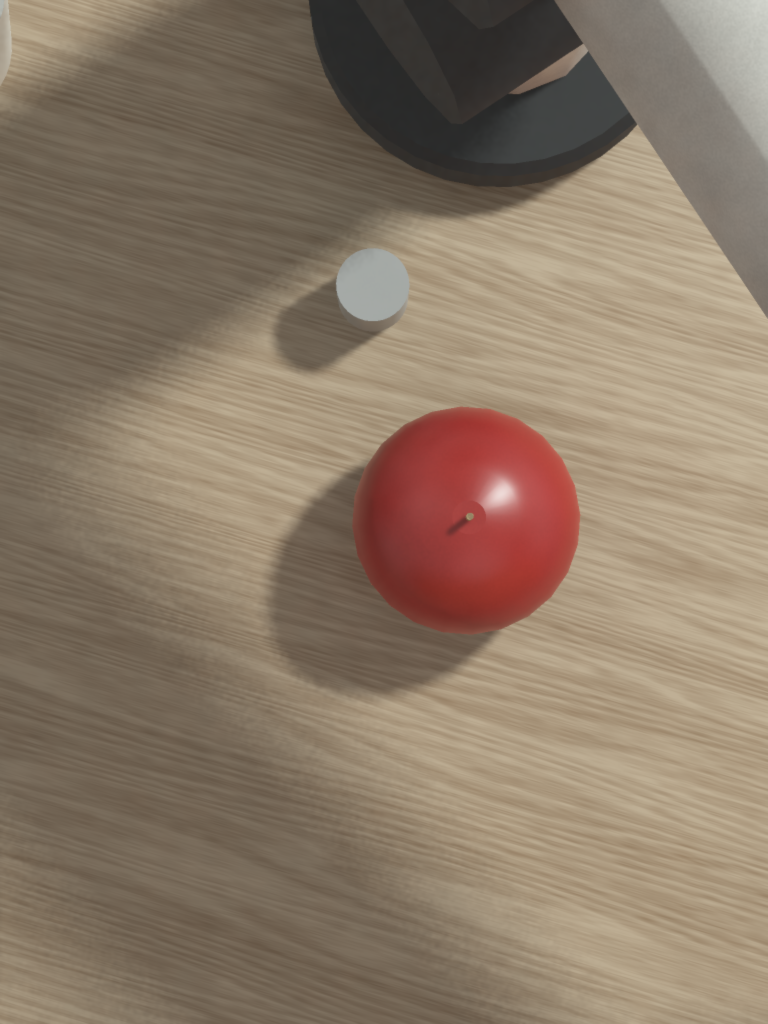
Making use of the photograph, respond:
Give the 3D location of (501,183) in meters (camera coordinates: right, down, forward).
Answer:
(0.045, -0.125, 1.067)

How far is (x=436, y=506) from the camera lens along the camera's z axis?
0.999 m

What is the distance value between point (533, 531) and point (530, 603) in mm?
30

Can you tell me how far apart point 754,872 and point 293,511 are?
223 millimetres

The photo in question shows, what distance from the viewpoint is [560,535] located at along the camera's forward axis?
1.012 metres

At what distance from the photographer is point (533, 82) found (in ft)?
3.389

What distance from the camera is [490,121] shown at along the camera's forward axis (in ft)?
3.430

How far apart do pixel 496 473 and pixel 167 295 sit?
0.161 metres

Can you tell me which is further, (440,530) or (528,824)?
(528,824)

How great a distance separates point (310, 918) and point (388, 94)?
31.2 centimetres

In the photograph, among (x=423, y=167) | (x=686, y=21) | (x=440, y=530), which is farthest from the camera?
(x=423, y=167)

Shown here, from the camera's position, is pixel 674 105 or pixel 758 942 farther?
pixel 758 942

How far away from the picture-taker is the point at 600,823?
1071mm

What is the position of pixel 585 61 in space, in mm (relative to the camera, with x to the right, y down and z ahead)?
(75, -168, 1046)

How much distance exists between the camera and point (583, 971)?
3.507ft

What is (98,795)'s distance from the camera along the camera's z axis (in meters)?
1.071

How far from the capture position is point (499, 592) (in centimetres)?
100.6
